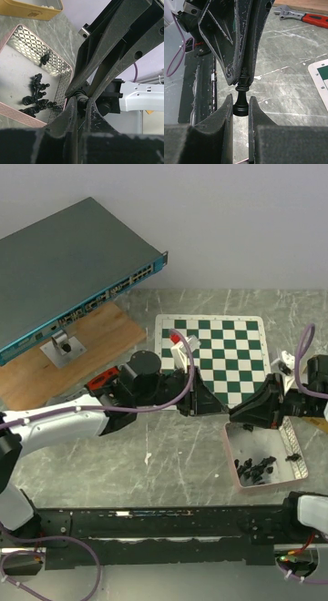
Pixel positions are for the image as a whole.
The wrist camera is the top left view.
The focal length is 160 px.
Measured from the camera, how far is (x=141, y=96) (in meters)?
0.351

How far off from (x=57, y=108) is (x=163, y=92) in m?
0.247

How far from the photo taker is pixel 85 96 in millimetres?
151

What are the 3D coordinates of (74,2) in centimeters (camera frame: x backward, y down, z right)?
(-53.8, -26.9, -2.6)

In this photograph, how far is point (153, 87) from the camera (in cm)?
35.9

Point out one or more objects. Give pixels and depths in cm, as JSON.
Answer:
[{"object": "gold tin", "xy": [24, 6], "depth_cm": 35.3}]

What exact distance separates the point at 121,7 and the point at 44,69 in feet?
0.991

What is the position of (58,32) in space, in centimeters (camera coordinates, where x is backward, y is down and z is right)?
(-50.0, -15.6, -7.4)

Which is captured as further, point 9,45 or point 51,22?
point 51,22

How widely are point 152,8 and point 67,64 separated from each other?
0.295 m

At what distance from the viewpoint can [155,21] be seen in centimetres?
14.7

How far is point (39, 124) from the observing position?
32.4 centimetres

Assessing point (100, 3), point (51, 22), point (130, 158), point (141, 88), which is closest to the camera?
point (130, 158)

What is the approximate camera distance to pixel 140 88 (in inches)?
14.40

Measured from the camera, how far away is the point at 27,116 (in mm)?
292

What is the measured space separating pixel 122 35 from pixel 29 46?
0.947ft

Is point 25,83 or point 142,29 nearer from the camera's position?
point 142,29

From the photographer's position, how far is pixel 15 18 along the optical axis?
385mm
